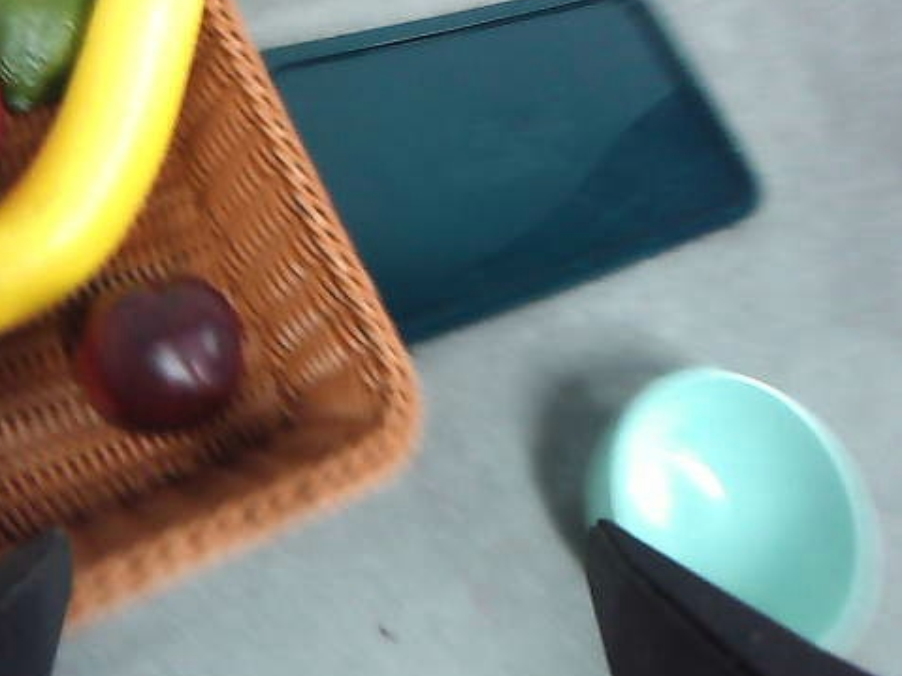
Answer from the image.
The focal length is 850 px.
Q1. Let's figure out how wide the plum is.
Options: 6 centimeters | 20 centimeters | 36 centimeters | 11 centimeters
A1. 6 centimeters

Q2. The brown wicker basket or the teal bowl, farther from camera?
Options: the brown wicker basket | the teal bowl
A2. the teal bowl

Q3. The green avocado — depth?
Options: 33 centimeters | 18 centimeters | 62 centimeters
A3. 33 centimeters

